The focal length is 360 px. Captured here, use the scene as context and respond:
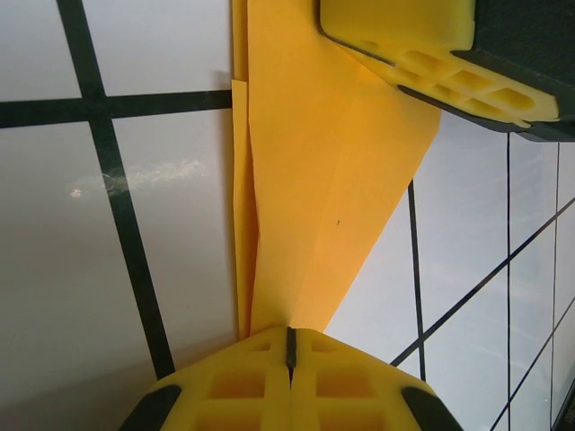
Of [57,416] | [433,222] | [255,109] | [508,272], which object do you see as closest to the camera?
[57,416]

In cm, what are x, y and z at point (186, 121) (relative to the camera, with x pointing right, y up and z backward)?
(-2.1, 2.0, -7.4)

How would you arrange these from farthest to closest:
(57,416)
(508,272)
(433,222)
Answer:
(508,272), (433,222), (57,416)

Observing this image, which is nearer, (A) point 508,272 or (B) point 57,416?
(B) point 57,416

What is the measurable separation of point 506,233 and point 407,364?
0.11 meters

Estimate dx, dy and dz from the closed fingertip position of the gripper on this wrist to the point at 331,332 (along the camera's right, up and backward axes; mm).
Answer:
(13, -2, -17)

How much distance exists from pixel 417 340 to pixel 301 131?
0.10 metres

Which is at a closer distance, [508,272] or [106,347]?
[106,347]

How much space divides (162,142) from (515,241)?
0.716 feet

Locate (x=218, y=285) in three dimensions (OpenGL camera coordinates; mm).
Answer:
(-16, -16, -83)

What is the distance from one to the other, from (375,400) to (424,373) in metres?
0.11

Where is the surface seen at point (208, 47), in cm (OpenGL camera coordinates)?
(-1.7, 3.7, -7.6)

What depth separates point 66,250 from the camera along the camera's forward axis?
62 mm

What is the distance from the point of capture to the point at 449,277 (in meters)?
0.16

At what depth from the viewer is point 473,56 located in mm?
72

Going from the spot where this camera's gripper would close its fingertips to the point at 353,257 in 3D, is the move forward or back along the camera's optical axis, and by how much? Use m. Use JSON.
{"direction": "forward", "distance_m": 0.020}

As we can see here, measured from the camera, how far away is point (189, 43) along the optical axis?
73 millimetres

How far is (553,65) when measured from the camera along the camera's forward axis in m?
0.07

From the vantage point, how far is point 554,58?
0.07 meters

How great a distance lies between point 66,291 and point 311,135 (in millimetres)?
66

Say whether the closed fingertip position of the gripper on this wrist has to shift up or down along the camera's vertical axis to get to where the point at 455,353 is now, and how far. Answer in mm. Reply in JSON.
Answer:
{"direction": "down", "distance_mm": 32}

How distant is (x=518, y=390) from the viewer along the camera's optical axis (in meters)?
0.24

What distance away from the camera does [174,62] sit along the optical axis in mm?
71

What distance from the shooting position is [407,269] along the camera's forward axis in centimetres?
13.5

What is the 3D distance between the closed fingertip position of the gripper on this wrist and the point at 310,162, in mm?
49

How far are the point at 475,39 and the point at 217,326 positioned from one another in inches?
3.25

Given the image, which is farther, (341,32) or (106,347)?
(341,32)
